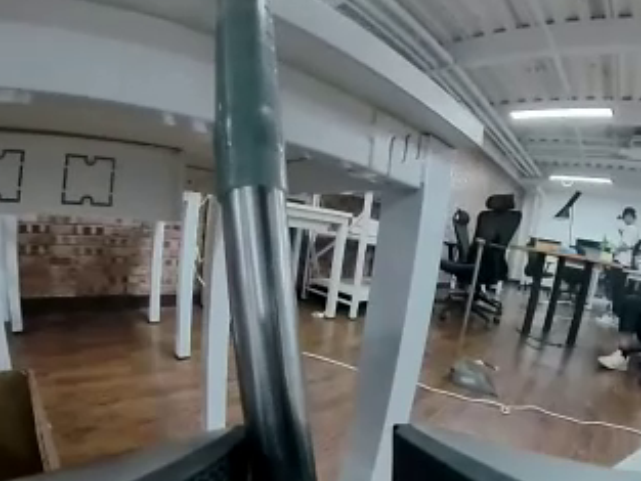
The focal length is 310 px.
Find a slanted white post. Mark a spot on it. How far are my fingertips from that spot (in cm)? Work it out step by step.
Where the fingertips would meet: at (337, 427), depth ≈ 11.0 cm
Slanted white post: at (388, 363), depth ≈ 30.5 cm
Ahead = object depth − fingertip depth = 30.5 − 11.0 = 19.5 cm
Right of the fingertips ≈ 6.5 cm
Down from the fingertips ≈ 2.6 cm
Straight-line distance = √(ahead² + right² + down²) = √(19.5² + 6.5² + 2.6²) = 20.7 cm
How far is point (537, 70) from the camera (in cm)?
264.4
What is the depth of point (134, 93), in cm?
12.5
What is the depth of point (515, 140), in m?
3.970
